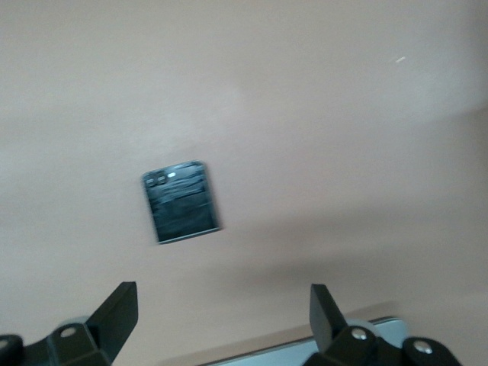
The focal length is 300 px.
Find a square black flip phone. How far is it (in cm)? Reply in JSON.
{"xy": [178, 194], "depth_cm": 34.8}
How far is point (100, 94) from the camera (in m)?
0.348
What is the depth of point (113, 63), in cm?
34.7
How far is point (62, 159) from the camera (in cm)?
35.0
